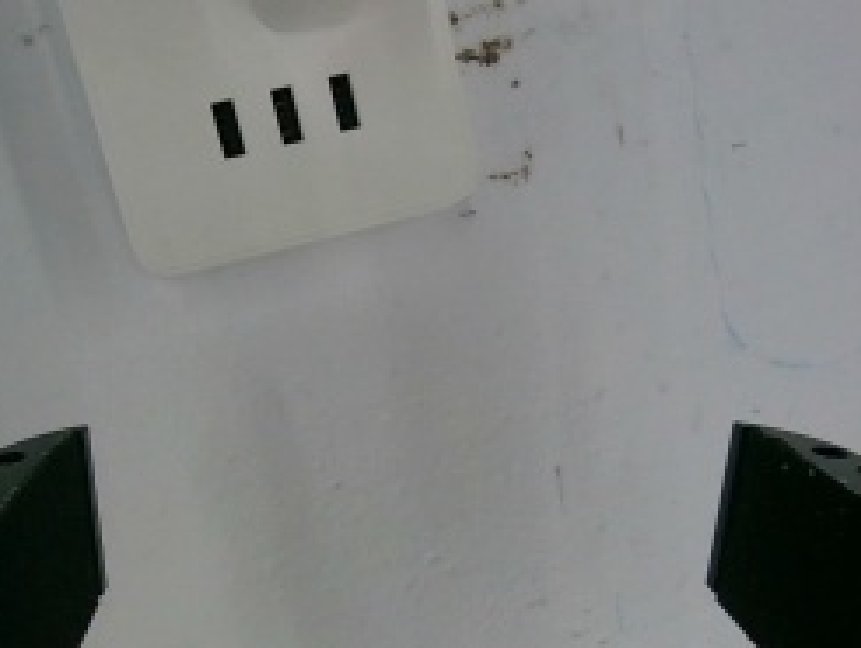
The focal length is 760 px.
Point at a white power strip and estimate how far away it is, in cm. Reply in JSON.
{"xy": [281, 117], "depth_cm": 17.3}
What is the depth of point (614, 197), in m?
0.221
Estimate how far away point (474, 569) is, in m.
0.234
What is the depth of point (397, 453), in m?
0.223
